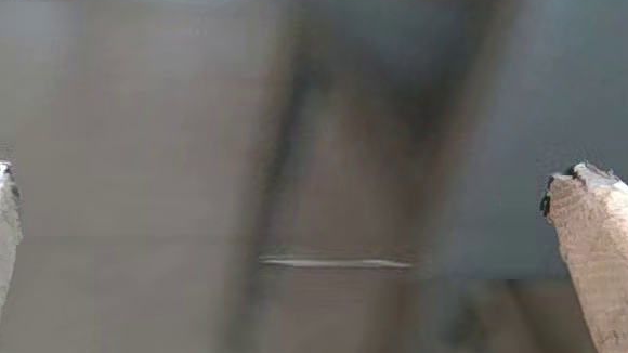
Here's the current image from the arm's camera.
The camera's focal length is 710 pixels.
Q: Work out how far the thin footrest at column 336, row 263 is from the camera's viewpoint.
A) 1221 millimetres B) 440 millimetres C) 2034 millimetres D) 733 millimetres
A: A
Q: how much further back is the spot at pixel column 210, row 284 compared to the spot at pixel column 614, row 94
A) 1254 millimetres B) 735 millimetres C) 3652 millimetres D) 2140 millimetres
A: B
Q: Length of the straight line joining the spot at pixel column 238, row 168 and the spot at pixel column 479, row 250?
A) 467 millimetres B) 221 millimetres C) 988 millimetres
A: C
